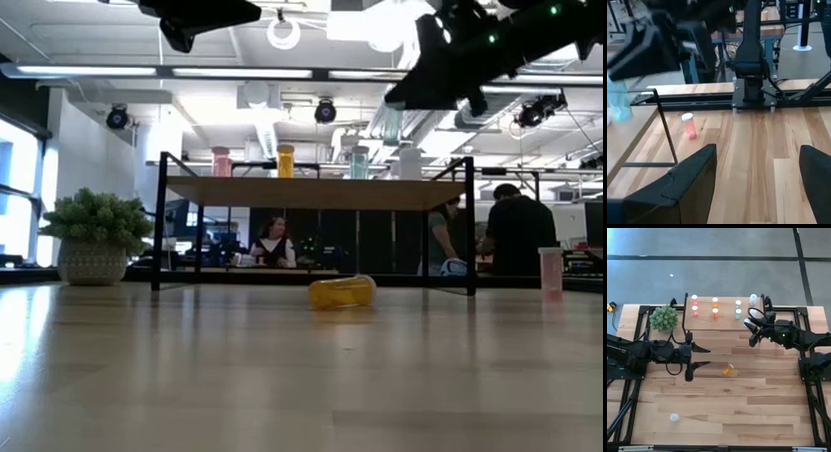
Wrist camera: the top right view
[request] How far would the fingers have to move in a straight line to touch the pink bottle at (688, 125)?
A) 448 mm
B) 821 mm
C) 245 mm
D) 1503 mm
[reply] A
